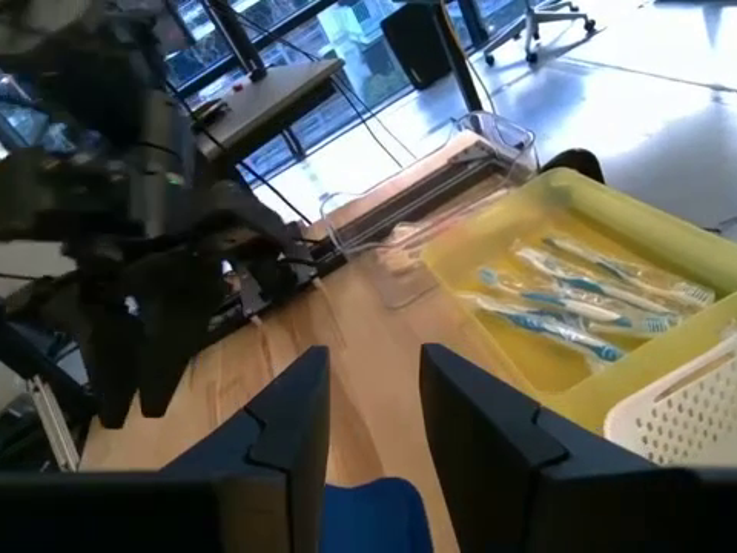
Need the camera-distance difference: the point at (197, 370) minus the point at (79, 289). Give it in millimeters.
About 440mm.

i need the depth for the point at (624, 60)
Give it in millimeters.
About 2758mm.

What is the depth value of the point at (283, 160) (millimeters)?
About 3784mm.

